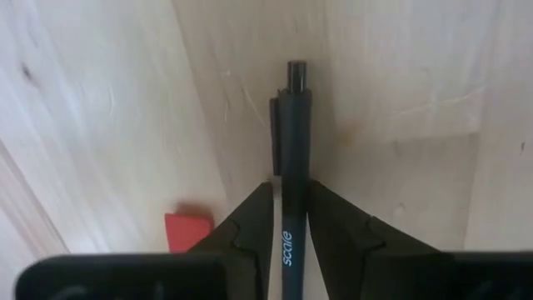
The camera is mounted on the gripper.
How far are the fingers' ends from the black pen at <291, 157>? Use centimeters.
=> 2.7 centimetres
